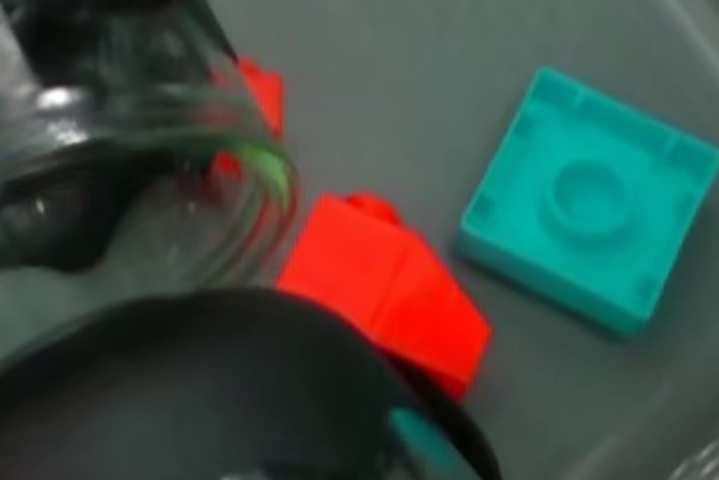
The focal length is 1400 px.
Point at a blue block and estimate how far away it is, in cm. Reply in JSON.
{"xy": [586, 200], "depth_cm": 22.1}
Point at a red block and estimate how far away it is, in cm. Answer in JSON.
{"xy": [357, 262], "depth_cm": 20.5}
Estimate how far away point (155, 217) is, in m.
0.21
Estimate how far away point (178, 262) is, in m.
0.21
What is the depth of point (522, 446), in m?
0.21
